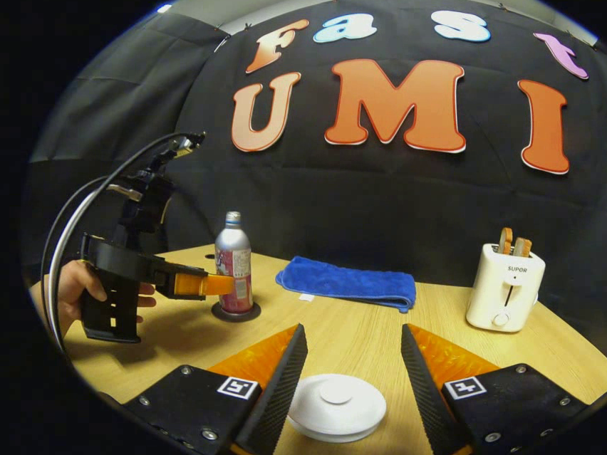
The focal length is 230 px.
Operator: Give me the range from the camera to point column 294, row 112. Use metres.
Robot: Point column 294, row 112 sits about 0.611 m away.
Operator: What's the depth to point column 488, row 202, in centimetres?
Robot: It's roughly 40.5 cm from the lens.
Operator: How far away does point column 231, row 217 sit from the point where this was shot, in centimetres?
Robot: That's 37.1 cm.
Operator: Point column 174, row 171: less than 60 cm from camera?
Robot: No.
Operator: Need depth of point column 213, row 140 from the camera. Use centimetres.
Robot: 81.0 cm from the camera.
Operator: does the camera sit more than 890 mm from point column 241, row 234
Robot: No.
